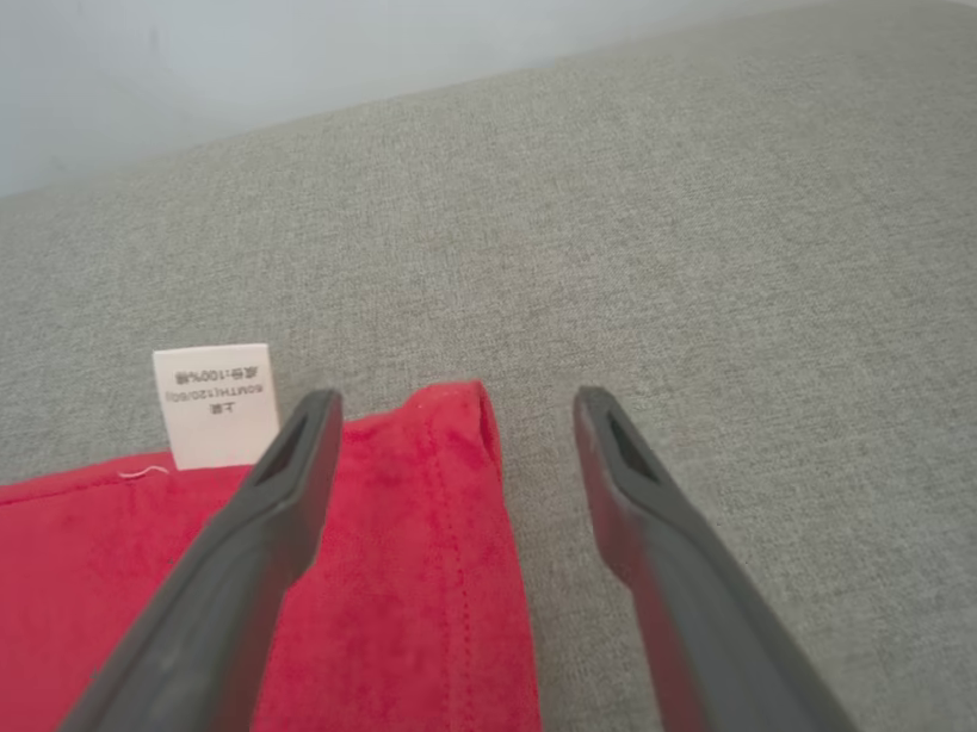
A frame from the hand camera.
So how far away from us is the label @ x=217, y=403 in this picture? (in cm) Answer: 13.0 cm.
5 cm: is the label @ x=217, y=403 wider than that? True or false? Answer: False.
